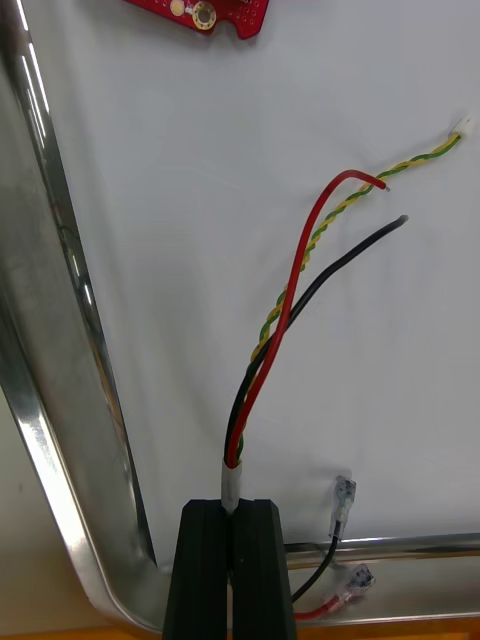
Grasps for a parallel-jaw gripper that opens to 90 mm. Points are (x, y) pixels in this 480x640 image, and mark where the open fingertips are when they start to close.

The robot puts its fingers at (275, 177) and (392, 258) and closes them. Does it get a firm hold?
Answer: No

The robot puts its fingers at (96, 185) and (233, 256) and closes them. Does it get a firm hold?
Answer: No

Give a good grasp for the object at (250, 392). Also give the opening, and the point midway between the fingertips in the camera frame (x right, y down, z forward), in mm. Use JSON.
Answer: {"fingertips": [[234, 304], [309, 340]], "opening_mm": 27, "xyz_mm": [13, 1, 127]}

